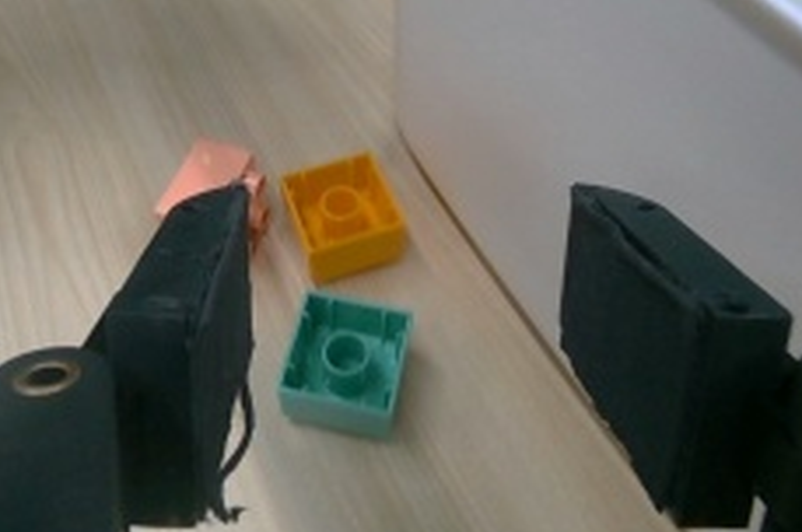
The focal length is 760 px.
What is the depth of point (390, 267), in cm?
25.1
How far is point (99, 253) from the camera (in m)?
0.26
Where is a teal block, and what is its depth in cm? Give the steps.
Pixel: (344, 358)
Edges: (331, 424), (357, 301)
Size in pixels = √((357 − 331)² + (424 − 301)²) = 126 px
Physical size ≈ 3.5 cm
Depth = focal length × physical size / size in pixels = 760 × 3.5 / 126 = 21.1 cm
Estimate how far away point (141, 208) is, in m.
0.27
